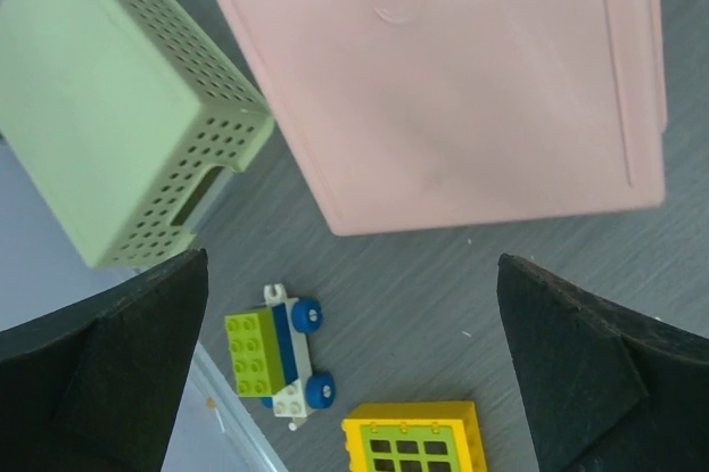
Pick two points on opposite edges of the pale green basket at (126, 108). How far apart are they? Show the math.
Real span: about 20.8 cm
Opposite edges: (25, 166), (189, 17)
Span in pixels = sqrt((189 - 25)^2 + (166 - 17)^2) = 222 px
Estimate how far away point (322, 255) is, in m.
0.418
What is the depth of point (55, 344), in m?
0.075
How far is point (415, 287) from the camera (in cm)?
38.3
